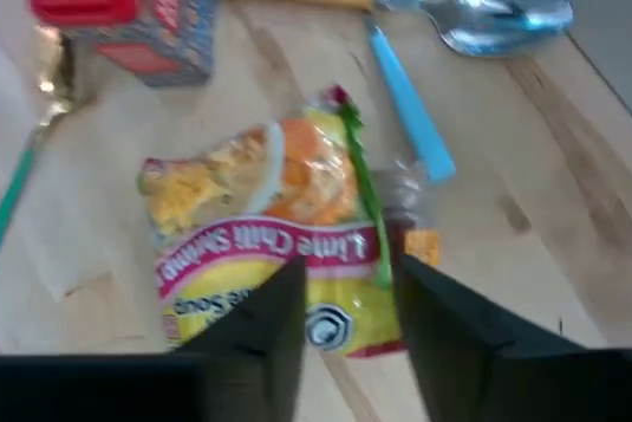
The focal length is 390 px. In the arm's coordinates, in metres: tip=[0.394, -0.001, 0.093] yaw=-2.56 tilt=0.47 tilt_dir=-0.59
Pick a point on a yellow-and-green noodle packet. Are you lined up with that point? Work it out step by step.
Yellow-and-green noodle packet: at (265, 237)
Where the gripper would land: (369, 265)
Error right in the picture: about -0.042 m
Error up in the picture: about 0.011 m
Picture right, in the arm's axes = (cos(yaw), sin(yaw)) = (cos(-2.56), sin(-2.56)) = (-0.836, -0.549)
Picture up, in the arm's axes = (-sin(yaw), cos(yaw)) = (0.549, -0.836)
Move = error right * picture right + error up * picture up = -0.042 * (-0.836, -0.549) + 0.011 * (0.549, -0.836) = (0.041, 0.014) m
Target = tip + move = (0.394, -0.001) + (0.041, 0.014) = (0.435, 0.013) m
Distance to move = sqrt(0.041^2 + 0.014^2) = 0.043 m
Lined up (within 0.02 m)? 0.043 >= 0.02, so no
